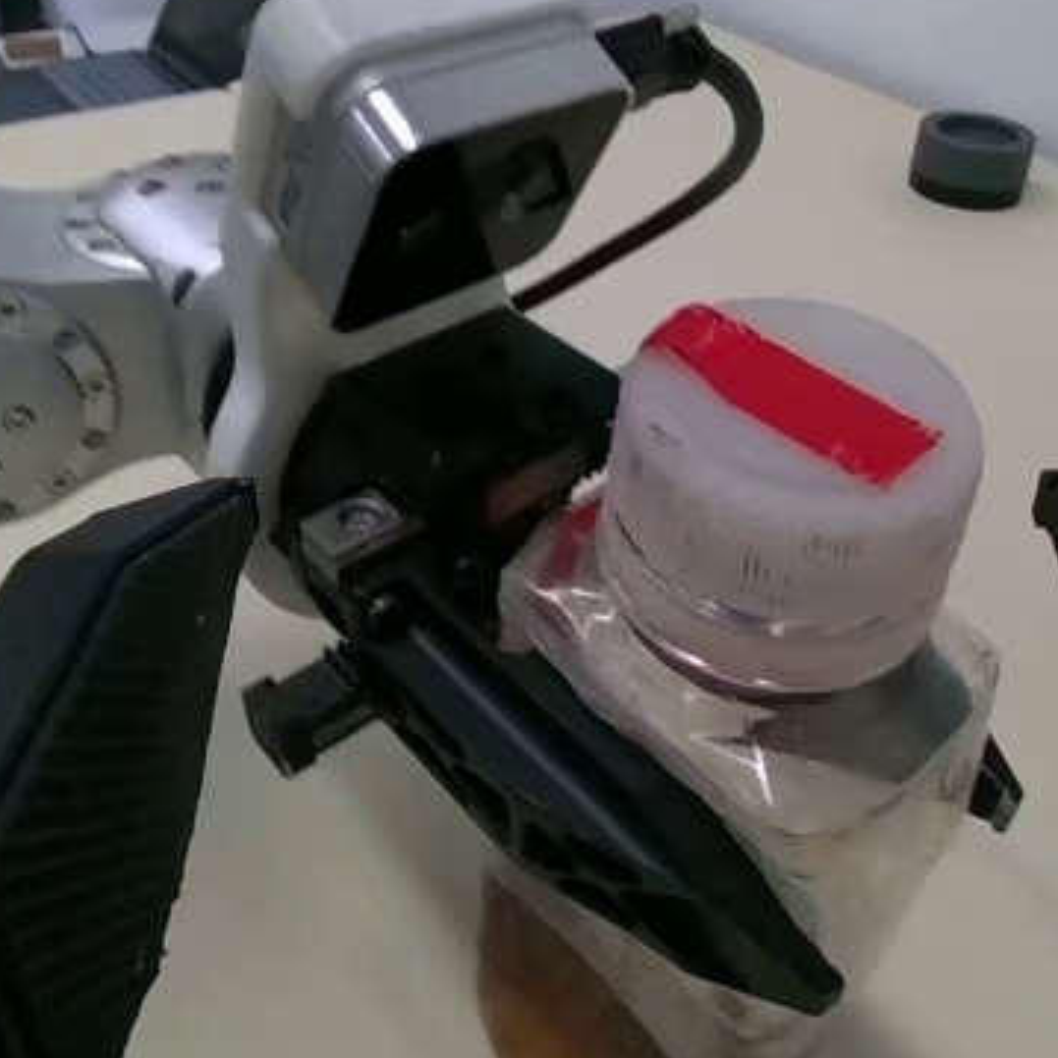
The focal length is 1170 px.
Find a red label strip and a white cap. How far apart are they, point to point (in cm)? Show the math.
Red label strip: pixel (794, 396), depth ≈ 12.9 cm
White cap: pixel (779, 549), depth ≈ 12.1 cm
Gap across the image ≈ 1.6 cm
Depth gap = 12.9 − 12.1 = 0.8 cm
Straight-line distance = √(gap across the image² + depth gap²) = √(1.6² + 0.8²) = 1.8 cm
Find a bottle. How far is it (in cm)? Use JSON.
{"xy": [735, 602], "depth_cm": 12.6}
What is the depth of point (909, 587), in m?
0.12
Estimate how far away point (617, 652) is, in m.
0.14
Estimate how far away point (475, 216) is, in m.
0.17
